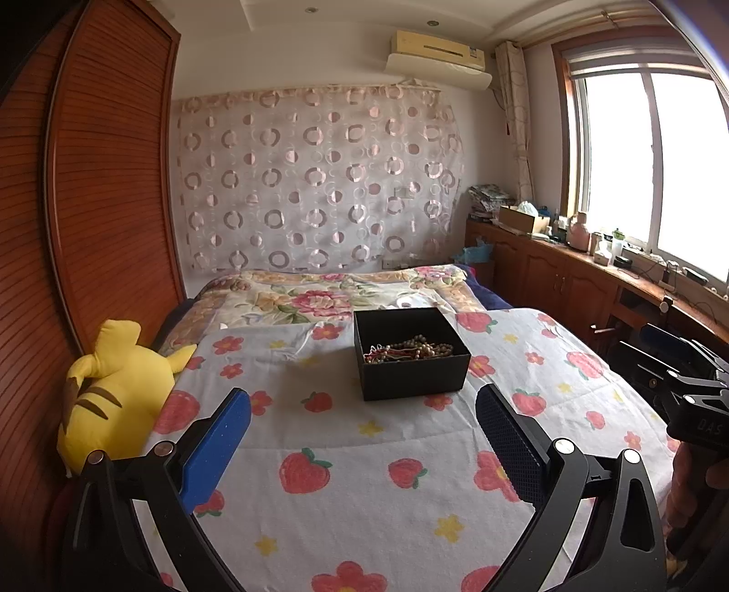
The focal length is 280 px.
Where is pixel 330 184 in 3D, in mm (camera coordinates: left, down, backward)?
(254, -940, -1939)

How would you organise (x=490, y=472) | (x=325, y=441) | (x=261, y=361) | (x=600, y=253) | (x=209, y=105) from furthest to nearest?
(x=209, y=105)
(x=600, y=253)
(x=261, y=361)
(x=325, y=441)
(x=490, y=472)

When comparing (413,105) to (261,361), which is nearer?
(261,361)

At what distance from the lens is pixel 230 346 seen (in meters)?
0.417

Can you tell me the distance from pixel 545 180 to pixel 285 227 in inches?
81.51

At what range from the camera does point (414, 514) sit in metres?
0.188

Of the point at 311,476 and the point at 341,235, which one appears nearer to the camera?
the point at 311,476

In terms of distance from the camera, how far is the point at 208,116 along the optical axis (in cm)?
149.7

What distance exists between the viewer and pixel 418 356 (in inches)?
13.26

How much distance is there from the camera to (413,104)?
1741 millimetres

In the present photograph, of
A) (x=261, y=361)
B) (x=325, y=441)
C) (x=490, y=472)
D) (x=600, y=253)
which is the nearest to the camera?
(x=490, y=472)

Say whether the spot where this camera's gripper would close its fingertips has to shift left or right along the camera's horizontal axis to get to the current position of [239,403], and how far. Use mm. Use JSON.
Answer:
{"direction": "left", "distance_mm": 49}

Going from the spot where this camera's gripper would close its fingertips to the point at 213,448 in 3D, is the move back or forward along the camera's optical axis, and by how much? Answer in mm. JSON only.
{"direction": "back", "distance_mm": 56}

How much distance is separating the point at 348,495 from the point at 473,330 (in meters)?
0.351

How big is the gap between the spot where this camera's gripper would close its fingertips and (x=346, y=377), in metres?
0.236

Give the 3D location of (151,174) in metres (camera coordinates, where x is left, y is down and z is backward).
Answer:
(0.873, -0.557, -0.804)

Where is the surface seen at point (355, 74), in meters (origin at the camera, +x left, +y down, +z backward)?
(0.065, -1.806, -1.580)

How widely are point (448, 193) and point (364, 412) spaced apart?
2195 millimetres

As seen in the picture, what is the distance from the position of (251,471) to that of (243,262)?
208.3 centimetres

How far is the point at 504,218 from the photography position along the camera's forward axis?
1784mm

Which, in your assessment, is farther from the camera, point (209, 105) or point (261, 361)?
point (209, 105)

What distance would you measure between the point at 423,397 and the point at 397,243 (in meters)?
2.013

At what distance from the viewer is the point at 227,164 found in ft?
5.597

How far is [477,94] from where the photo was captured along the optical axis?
69.12 inches

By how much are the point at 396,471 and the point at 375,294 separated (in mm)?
1073

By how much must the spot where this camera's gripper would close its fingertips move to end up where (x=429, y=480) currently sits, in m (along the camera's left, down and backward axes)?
(-0.061, 0.123, -0.089)

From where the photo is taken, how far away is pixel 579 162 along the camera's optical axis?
4.489 feet
